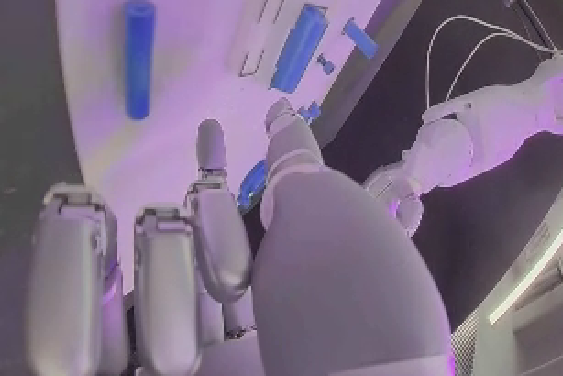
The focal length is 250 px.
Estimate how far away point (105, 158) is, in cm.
13.9
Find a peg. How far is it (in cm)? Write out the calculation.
Position in the image: (138, 57)
Endpoints: (139, 0), (139, 120)
Span in pixels = 120 − 0 = 120 px
Real span ≈ 4.9 cm
Distance from the camera = focal length × real span ÷ span in pixels = 250 × 4.9 ÷ 120 = 10.2 cm
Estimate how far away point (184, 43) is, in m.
0.13
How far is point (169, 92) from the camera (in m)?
0.15
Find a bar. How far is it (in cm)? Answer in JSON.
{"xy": [298, 48], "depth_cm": 17.8}
